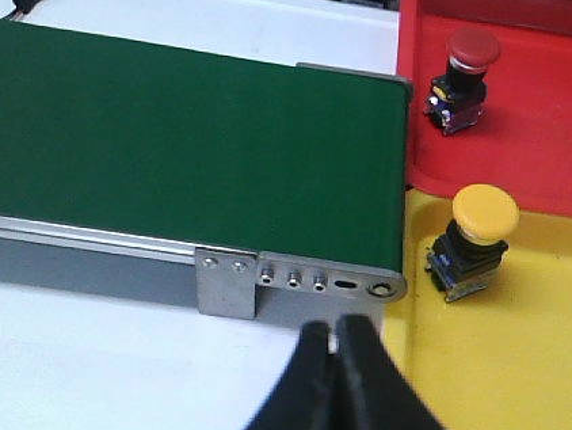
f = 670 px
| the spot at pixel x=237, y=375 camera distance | 38.8 cm |
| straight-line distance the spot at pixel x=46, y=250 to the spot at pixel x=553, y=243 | 32.7 cm |
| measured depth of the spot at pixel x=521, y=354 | 40.0 cm |
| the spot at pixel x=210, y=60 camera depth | 43.7 cm |
